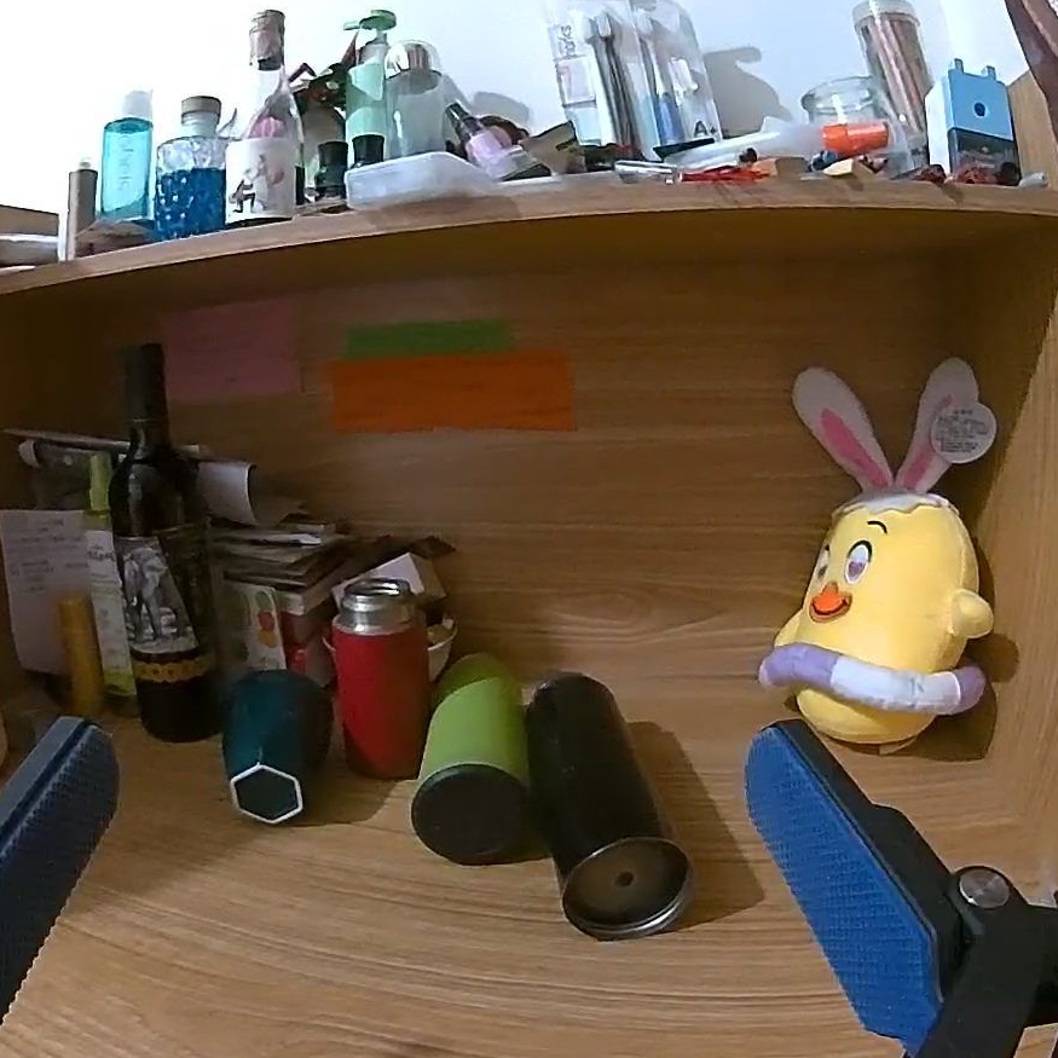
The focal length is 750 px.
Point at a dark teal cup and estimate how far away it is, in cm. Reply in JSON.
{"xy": [273, 745], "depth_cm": 42.1}
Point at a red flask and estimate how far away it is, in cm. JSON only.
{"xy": [379, 678], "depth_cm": 45.9}
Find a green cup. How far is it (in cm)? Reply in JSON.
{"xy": [470, 769], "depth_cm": 36.9}
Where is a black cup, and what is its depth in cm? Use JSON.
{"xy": [600, 805], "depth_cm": 33.0}
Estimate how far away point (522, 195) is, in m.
0.36
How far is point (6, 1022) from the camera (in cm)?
23.7
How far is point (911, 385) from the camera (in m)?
0.50
